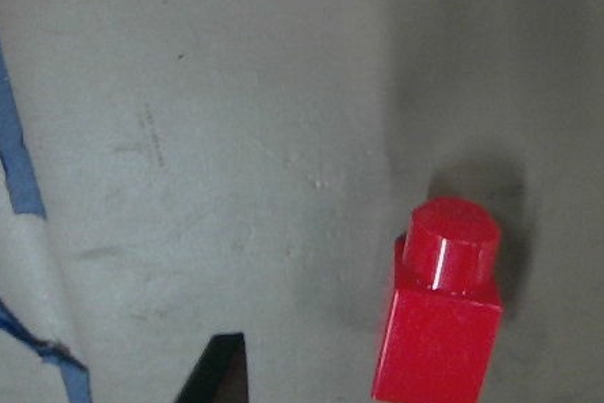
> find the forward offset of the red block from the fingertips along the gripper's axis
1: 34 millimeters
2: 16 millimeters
2
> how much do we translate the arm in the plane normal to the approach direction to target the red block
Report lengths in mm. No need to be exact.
4 millimeters right and 3 millimeters up
